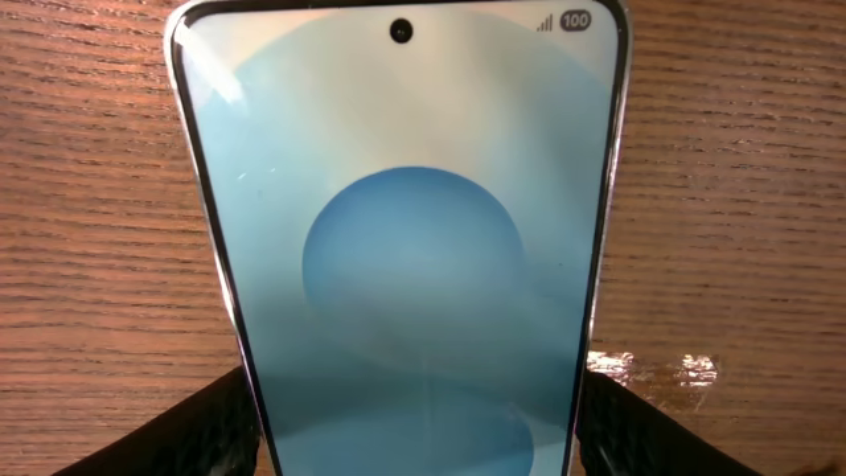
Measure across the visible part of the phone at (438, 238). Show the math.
True size ≈ 6.6 cm
Edge pixels: (213, 238), (602, 238)
Size in the image = 602 - 213 = 389 px
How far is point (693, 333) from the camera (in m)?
0.100
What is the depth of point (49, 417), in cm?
9.6
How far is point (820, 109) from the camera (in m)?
0.081
